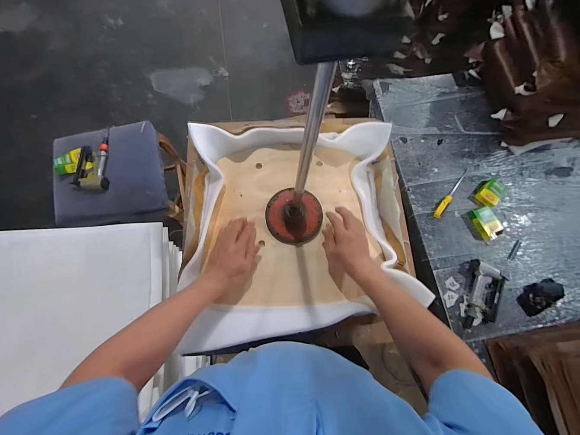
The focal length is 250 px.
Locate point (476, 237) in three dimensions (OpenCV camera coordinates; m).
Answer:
(0.753, 0.081, 1.018)

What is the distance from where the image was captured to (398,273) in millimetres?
579

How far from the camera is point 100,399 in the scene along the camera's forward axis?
26.3cm

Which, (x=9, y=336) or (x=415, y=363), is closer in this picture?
(x=415, y=363)

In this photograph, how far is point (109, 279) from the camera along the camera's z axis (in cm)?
85.6

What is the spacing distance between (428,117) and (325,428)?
4.323 feet

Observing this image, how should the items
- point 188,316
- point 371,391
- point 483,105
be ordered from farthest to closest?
point 483,105, point 188,316, point 371,391

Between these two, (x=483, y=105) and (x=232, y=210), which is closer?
(x=232, y=210)

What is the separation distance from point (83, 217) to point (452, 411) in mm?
1326

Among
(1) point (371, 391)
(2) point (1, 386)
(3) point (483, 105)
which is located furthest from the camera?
(3) point (483, 105)

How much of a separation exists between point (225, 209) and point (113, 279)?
1.732 ft

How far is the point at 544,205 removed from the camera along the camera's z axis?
105.8cm

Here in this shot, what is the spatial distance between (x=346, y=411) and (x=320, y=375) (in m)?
0.068

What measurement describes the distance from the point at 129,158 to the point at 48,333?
710 mm

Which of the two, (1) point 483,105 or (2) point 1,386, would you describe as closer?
(2) point 1,386

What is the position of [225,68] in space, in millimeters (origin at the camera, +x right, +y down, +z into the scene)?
(-552, -1269, 2159)

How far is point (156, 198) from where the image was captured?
114.6 centimetres

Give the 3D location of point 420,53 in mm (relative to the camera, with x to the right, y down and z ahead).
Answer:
(805, -1010, 1560)

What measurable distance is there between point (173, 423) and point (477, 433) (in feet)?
0.974

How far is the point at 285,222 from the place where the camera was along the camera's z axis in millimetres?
644

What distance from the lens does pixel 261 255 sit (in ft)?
2.051

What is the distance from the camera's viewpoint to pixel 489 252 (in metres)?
0.999

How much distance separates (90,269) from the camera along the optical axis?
33.51 inches
